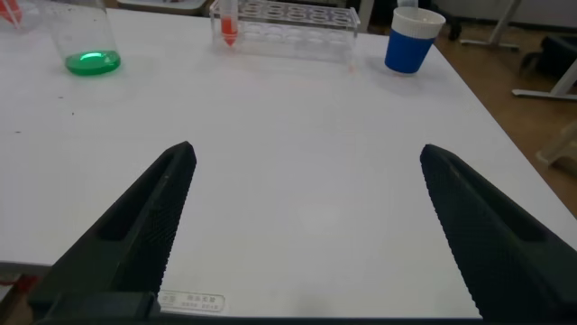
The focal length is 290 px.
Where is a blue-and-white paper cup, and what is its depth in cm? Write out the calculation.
Location: (417, 23)
Edge pixels: (390, 36), (431, 44)
Apparent span = √((431 - 390)² + (44 - 36)²) = 42 px
True span ≈ 6.5 cm
Depth = focal length × true span / apparent span = 290 × 6.5 / 42 = 44.9 cm
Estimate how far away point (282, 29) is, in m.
0.507
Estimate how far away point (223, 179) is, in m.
0.303
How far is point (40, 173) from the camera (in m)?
0.287
